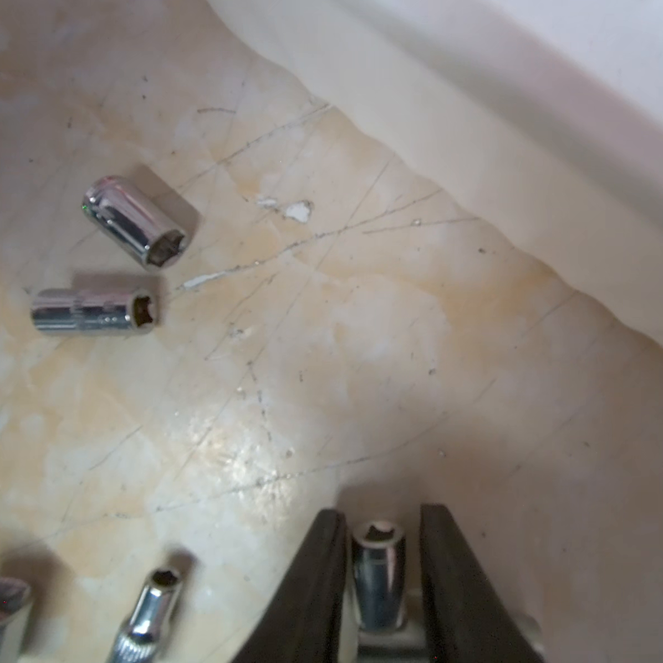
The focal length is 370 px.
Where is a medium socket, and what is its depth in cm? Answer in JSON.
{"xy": [117, 207], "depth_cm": 9.3}
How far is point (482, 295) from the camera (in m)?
0.103
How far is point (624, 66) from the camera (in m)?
0.101
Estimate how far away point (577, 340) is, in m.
0.102
